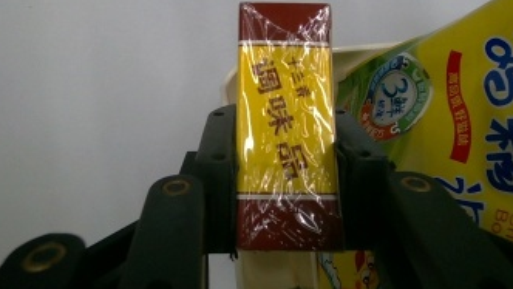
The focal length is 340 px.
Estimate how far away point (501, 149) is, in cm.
8.2
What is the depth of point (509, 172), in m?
0.081
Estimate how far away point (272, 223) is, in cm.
8.1
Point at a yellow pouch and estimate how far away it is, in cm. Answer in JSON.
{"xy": [492, 132], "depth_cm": 8.5}
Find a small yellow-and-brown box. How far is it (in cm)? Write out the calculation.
Pixel: (285, 124)
Edges: (287, 4), (289, 249)
Size in the image = √((289 − 287)² + (249 − 4)²) = 245 px
Physical size ≈ 6.3 cm
Depth = focal length × physical size / size in the image = 340 × 6.3 / 245 = 8.7 cm
